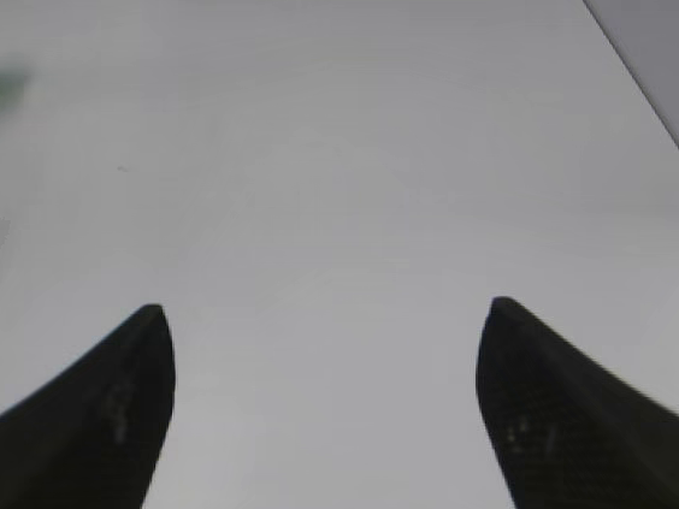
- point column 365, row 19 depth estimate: 53.9 cm
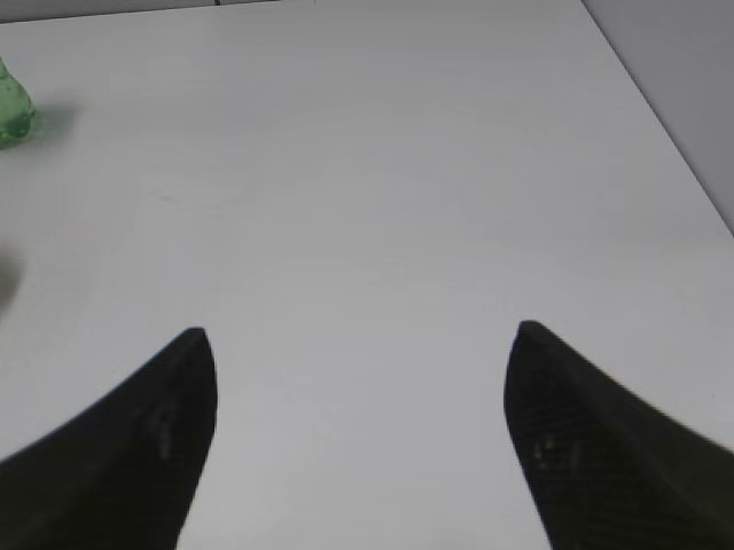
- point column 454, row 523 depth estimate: 29.2 cm
